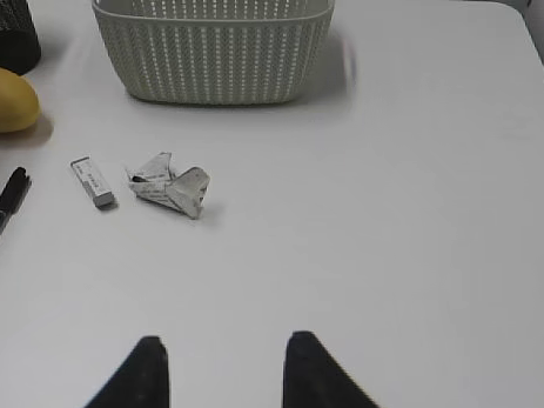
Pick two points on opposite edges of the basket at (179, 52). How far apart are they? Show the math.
Real span ≈ 18.0 cm
Edge pixels: (108, 52), (318, 52)
Span in the image = 318 − 108 = 210 px
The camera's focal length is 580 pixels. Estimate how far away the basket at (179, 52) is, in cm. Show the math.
Distance from the camera = focal length × real span ÷ span in the image = 580 × 18.0 ÷ 210 = 49.7 cm
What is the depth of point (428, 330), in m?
0.388
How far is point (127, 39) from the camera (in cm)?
47.8
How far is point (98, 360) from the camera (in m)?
0.375
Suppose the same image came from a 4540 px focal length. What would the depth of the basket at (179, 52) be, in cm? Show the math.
Distance from the camera = focal length × real span ÷ span in the image = 4540 × 18.0 ÷ 210 = 389.1 cm
